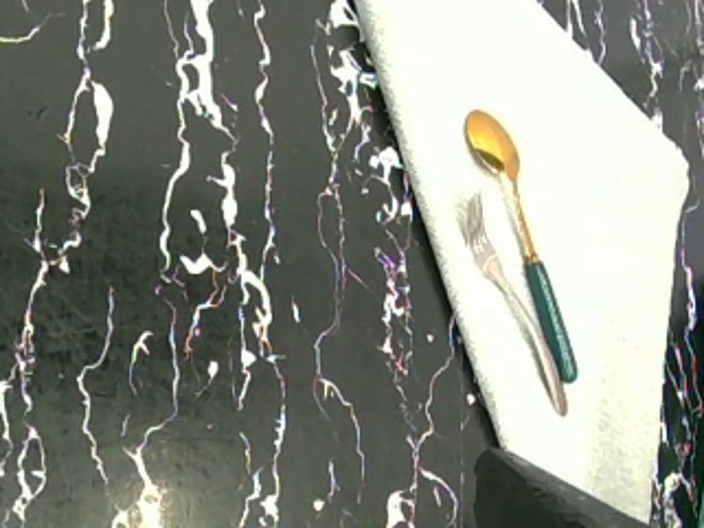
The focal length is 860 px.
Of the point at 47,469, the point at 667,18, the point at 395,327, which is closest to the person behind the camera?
the point at 47,469

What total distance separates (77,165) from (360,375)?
0.603ft

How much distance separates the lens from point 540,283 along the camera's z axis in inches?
22.29

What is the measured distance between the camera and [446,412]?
49.3 centimetres

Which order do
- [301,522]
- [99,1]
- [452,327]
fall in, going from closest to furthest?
[99,1] < [301,522] < [452,327]

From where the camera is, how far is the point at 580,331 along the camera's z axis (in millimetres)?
602

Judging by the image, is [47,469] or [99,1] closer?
[47,469]

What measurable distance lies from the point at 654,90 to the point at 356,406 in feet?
1.458

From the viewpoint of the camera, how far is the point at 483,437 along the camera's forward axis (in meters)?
0.515

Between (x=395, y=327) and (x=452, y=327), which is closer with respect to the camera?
(x=395, y=327)

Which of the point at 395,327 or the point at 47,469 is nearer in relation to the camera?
the point at 47,469

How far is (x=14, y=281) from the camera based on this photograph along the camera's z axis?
0.320 metres

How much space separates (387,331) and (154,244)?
151mm

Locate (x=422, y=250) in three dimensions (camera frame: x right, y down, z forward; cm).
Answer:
(3.9, -0.7, 50.1)

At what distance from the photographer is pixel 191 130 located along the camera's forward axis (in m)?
0.396

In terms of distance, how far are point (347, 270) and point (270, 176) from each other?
6.6cm

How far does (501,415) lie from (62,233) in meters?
0.294

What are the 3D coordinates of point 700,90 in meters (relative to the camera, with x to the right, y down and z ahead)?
(0.304, -0.150, 0.815)

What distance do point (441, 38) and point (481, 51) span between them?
0.139 feet

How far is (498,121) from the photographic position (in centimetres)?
57.2

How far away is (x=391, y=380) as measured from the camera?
1.527 feet

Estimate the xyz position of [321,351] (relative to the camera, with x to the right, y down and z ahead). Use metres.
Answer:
(-0.016, 0.044, 0.431)

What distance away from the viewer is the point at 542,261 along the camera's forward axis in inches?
22.92
